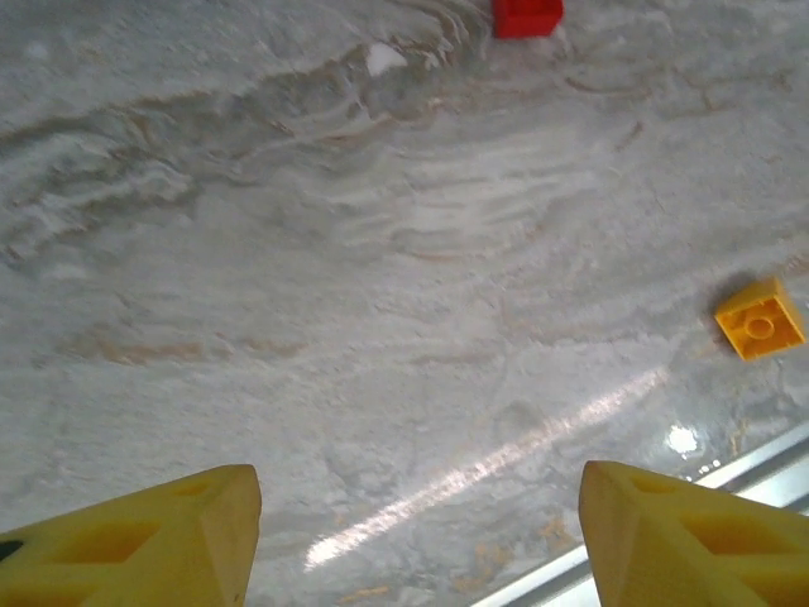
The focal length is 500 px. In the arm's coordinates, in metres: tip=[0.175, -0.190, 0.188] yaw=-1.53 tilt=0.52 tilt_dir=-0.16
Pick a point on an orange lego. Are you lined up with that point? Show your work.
Orange lego: pixel (760, 319)
Spot straight below the gripper: (379, 391)
Offset right in the image ≈ 0.211 m
Offset up in the image ≈ 0.038 m
Image right, in the arm's axes = (cos(yaw), sin(yaw)) = (cos(-1.53), sin(-1.53)) = (0.041, -0.999)
Image up, in the arm's axes = (-sin(yaw), cos(yaw)) = (0.999, 0.041)
Move = offset right · image right + offset up · image up = 0.211 · (0.041, -0.999) + 0.038 · (0.999, 0.041) = (0.047, -0.209) m
Goal = tip + move = (0.175, -0.190) + (0.047, -0.209) = (0.222, -0.399) m
Length of the move = √(0.047² + (-0.209)²) = 0.214 m
Lined up (within 0.02 m)? 0.214 ≥ 0.02, so no
